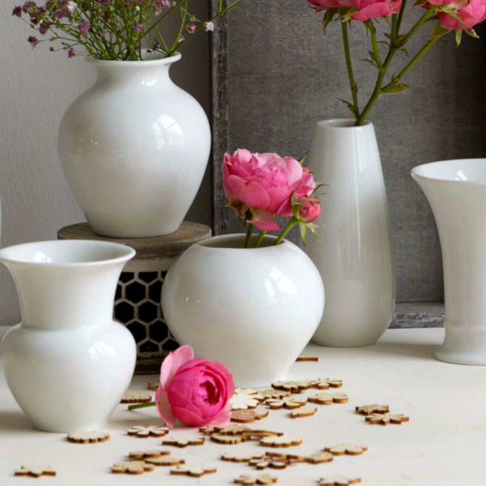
**For my lab report, what is the width of the white ceramic vase at (351, 234) in centimeters?**
4.4

**From end to end, how long is the white ceramic vase at (351, 234) in centimeters?**
11.9

**Could you estimate how far the white ceramic vase at (351, 234) is from the camera in centimeters?**
79.9

**How far off is the white ceramic vase at (351, 234) from the white tapered vase at (485, 254) in centimeters?**
7.1

